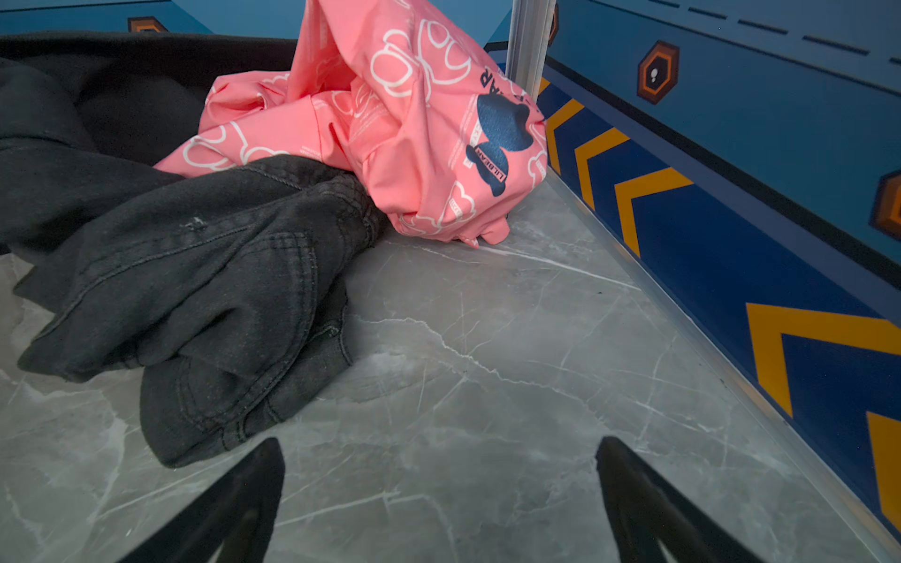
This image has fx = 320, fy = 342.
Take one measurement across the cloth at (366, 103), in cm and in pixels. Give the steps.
Physical size ~ 24.8 cm
Edges: (247, 72), (545, 151)
Size in pixels = sqrt((545 - 247)**2 + (151 - 72)**2) = 308 px
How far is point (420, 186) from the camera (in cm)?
17.8
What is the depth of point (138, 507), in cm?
16.6
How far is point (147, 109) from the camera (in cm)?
26.2
